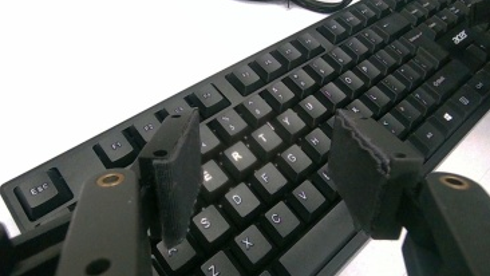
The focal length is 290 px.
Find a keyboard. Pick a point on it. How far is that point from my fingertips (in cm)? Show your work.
Where the fingertips would meet: at (259, 146), depth ≈ 10.8 cm
Keyboard: at (372, 62), depth ≈ 20.3 cm
Forward = object depth - fingertip depth = 20.3 - 10.8 = 9.5 cm
Right of the fingertips ≈ 8.4 cm
Down from the fingertips ≈ -6.4 cm
Straight-line distance = sqrt(forward^2 + right^2 + down^2) = sqrt(9.5^2 + 8.4^2 + (-6.4)^2) = 14.2 cm
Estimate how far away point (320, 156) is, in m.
0.159
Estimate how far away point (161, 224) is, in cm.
8.5
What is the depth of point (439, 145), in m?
0.181
